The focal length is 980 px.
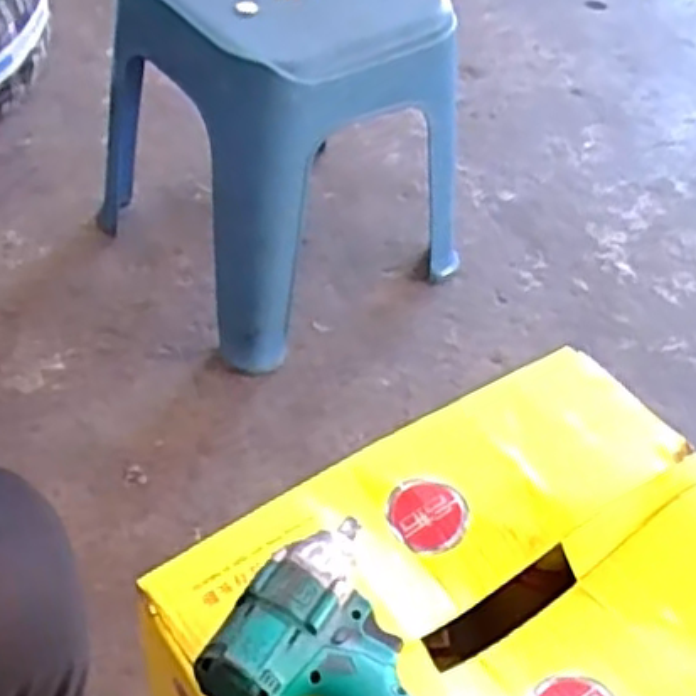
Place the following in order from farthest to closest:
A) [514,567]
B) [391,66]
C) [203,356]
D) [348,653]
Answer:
[203,356] > [391,66] > [514,567] > [348,653]

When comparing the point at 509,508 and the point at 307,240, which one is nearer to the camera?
the point at 509,508

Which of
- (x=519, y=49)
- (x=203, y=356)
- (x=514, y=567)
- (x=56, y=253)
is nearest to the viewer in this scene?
(x=514, y=567)

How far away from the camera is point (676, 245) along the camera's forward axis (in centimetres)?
119.9

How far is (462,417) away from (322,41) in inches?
15.12

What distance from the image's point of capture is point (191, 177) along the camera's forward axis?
3.867ft

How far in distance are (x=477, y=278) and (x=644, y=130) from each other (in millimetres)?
404

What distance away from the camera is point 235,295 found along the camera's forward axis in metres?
0.985

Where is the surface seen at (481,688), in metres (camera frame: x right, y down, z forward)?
(0.085, 0.218, 0.619)

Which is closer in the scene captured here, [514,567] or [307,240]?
[514,567]

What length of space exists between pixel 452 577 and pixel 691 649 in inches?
6.28

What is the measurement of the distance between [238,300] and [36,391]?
0.224 meters

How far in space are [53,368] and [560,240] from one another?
23.87 inches

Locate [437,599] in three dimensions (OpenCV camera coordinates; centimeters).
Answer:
(5.9, 16.5, 63.7)

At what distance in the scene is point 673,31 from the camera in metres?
1.522

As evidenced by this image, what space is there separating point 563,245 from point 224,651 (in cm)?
78.4

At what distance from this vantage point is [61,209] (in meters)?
1.136

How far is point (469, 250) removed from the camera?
1.155 meters

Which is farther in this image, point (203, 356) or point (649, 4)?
point (649, 4)

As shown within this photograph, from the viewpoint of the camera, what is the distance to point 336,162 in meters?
1.230

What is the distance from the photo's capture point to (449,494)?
0.672 meters

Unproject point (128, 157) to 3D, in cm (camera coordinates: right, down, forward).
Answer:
(-24.0, -20.8, 107.5)

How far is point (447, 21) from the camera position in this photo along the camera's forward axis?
0.899 metres
